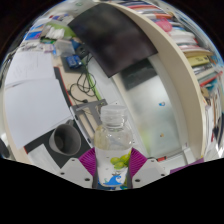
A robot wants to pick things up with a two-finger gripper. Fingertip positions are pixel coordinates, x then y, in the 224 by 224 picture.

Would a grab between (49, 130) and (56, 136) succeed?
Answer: Yes

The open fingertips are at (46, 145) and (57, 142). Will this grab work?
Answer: Yes

